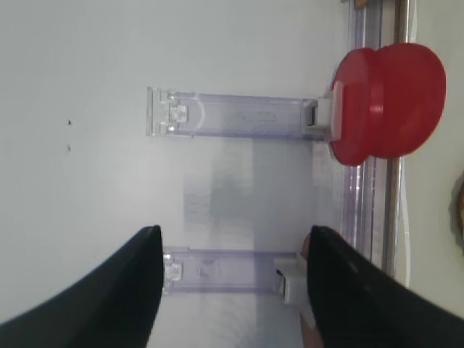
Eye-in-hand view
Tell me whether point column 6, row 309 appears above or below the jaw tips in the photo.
below
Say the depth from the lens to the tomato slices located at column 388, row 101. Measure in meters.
about 0.242m
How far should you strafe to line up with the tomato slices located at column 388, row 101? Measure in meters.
0.106m right
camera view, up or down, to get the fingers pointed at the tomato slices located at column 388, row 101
up
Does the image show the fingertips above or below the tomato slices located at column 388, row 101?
below
